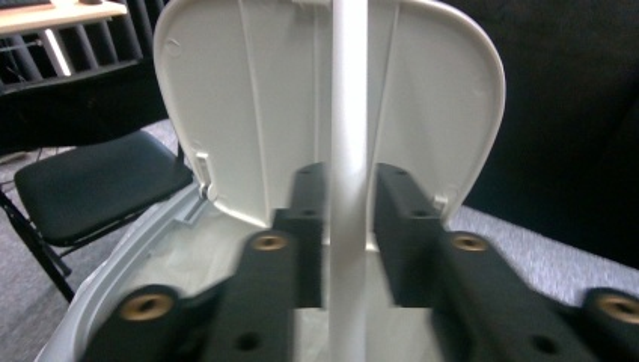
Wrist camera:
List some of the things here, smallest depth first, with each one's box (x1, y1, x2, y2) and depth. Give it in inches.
1. white plastic bin: [39, 0, 505, 362], 6.4 in
2. black folding chair: [0, 60, 193, 300], 31.0 in

